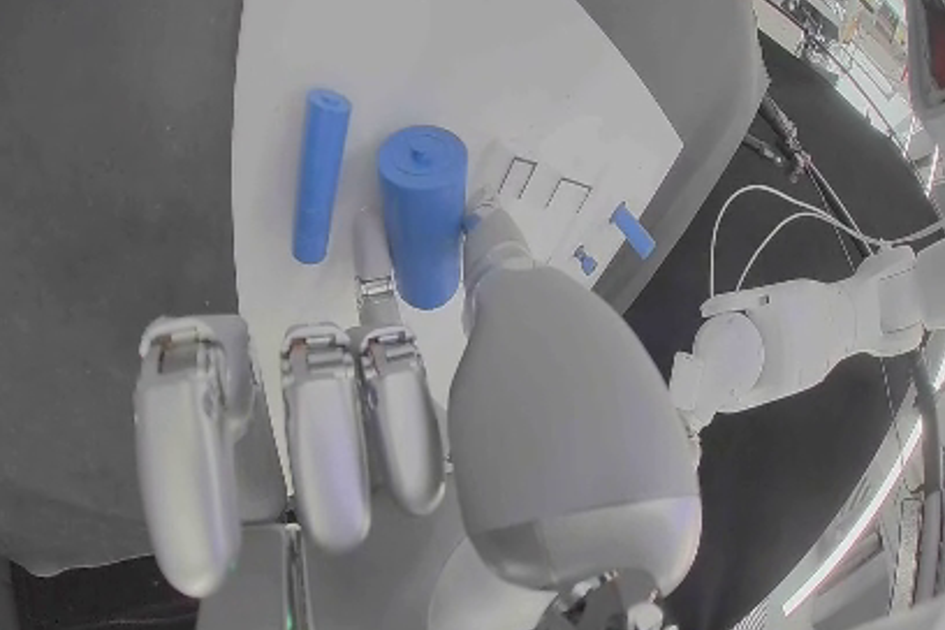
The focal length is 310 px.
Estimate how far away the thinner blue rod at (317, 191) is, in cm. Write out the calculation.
Actual size ~ 5.1 cm
Edge pixels: (310, 263), (329, 91)
Size in pixels = sqrt((329 - 310)**2 + (263 - 91)**2) = 173 px
Distance = focal length * actual size / size in pixels = 310 * 5.1 / 173 = 9.1 cm
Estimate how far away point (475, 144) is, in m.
0.138
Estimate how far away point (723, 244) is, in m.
0.623
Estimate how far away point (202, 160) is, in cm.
8.0
